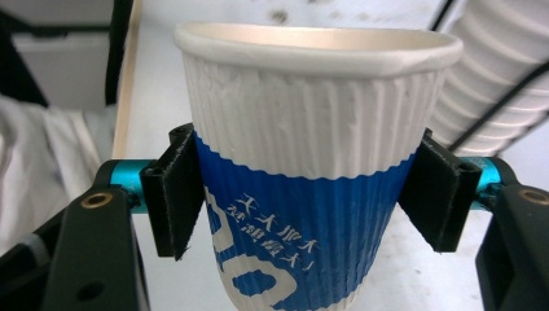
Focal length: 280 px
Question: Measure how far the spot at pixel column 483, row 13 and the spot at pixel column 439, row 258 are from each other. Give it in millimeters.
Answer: I get 156 mm.

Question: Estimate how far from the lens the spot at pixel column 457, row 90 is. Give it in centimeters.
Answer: Around 17.6 cm.

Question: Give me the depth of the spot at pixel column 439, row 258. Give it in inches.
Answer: Estimated at 7.7 in.

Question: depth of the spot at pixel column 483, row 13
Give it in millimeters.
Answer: Estimated at 152 mm.

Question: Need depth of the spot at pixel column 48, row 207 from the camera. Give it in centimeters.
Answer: I'd estimate 24.1 cm.

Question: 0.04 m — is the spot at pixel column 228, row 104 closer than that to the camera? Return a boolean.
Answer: false

